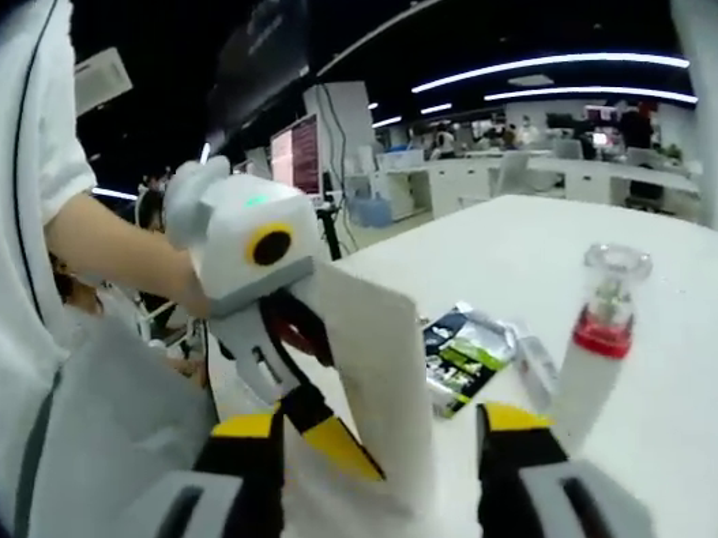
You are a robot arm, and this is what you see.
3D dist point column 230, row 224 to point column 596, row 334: 18.9 centimeters
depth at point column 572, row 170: 167.1 centimeters
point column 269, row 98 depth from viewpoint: 59.1 centimeters
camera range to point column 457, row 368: 27.7 centimeters
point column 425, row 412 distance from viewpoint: 9.6 centimeters
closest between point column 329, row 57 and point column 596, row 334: Point column 596, row 334
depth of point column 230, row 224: 12.3 centimeters
